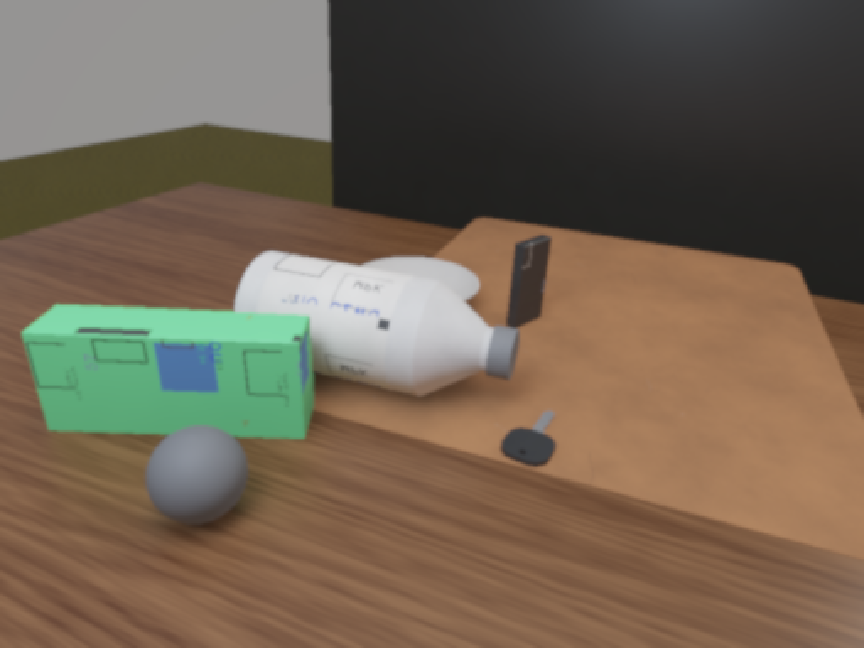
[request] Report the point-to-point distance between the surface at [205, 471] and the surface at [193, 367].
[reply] 7.3cm
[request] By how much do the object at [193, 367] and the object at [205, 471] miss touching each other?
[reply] 3.3cm
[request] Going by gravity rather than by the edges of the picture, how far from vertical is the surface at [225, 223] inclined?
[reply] 90 deg
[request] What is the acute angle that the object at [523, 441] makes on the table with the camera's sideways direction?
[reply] 60 deg
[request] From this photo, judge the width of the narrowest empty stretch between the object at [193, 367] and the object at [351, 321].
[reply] 1.0cm
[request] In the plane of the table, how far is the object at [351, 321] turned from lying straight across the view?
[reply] 19 deg
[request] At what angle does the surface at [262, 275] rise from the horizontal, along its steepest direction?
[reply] 31 deg
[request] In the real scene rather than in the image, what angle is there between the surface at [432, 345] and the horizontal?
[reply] 72 deg
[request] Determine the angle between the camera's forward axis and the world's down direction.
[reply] 63 deg
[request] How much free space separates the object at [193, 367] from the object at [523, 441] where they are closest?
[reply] 10.6cm
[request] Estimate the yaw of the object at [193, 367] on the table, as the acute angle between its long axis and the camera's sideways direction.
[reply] 1 deg
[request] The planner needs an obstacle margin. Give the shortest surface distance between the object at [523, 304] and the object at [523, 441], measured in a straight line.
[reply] 10.8cm
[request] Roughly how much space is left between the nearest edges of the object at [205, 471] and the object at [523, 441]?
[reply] 13.1cm
